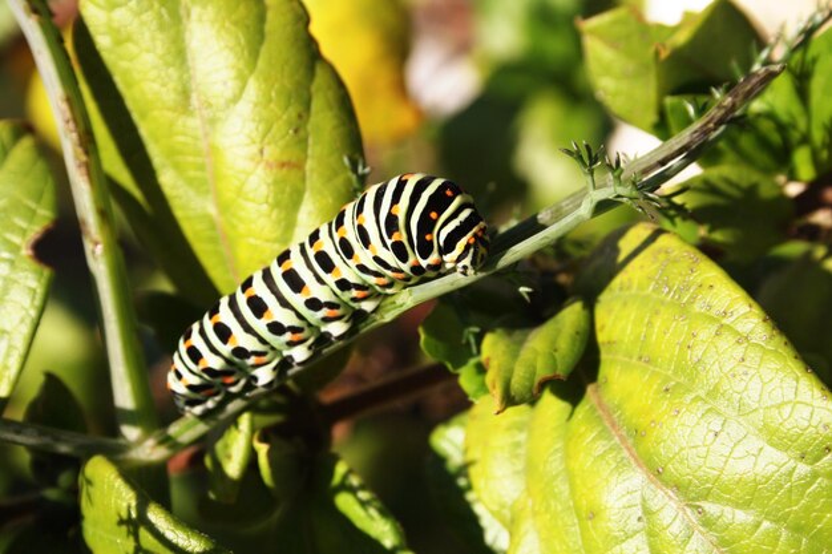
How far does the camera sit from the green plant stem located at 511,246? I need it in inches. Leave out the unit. 6.1
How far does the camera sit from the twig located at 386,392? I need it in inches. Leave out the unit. 7.5
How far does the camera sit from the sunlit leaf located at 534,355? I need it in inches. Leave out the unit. 6.1
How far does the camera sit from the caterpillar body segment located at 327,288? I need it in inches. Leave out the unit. 6.7
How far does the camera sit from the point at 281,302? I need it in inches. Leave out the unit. 6.7
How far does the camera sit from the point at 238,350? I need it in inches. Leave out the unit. 6.8
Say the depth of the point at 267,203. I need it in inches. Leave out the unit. 6.9
